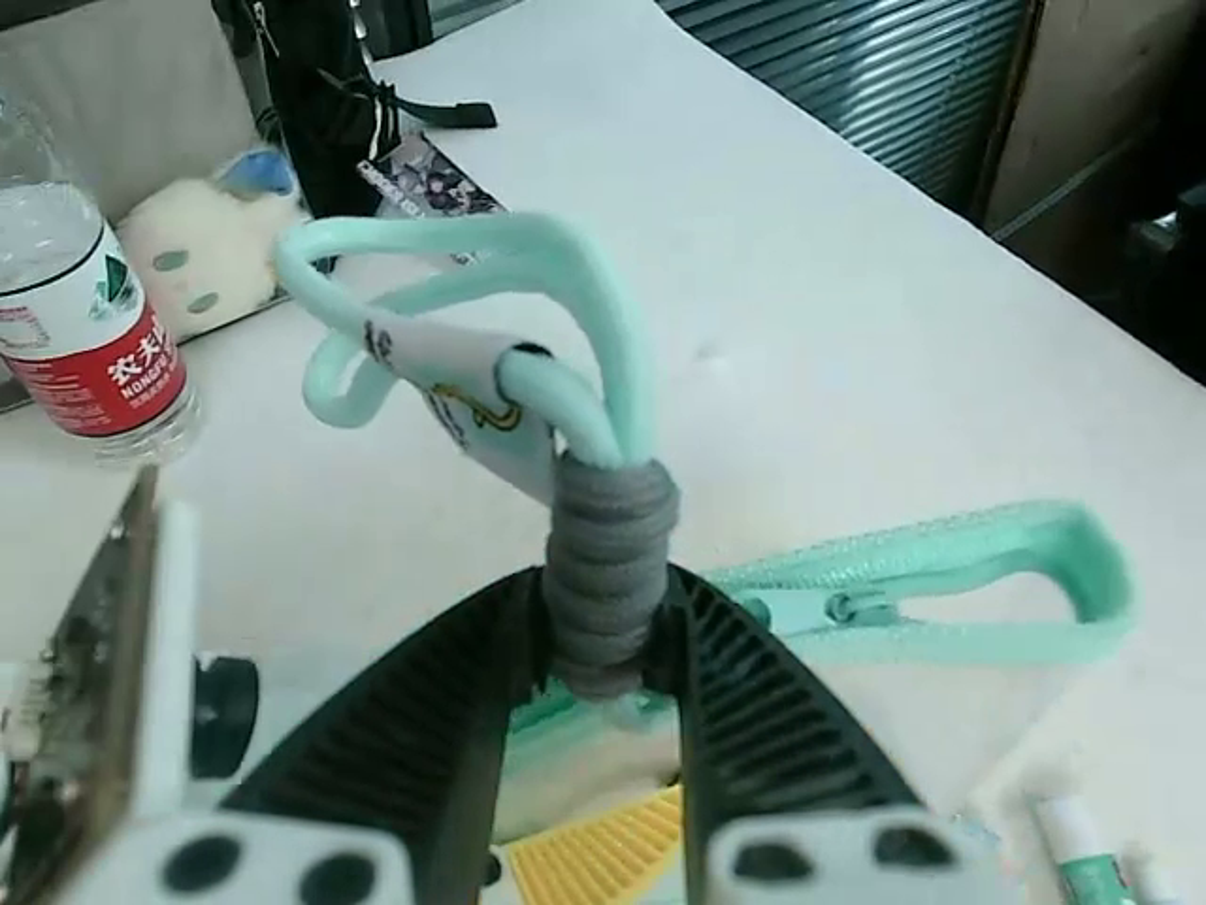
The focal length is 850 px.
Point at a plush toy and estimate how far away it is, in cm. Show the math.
Location: (191, 234)
Edges: (194, 180), (251, 311)
Apparent size = √((251 - 194)² + (311 - 180)²) = 143 px
Physical size ≈ 7.6 cm
Distance = focal length · physical size / apparent size = 850 · 7.6 / 143 = 45.2 cm
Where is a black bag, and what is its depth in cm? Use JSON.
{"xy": [330, 97], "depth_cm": 45.4}
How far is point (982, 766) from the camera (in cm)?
34.8
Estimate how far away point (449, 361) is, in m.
0.12
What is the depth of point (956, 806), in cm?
33.8
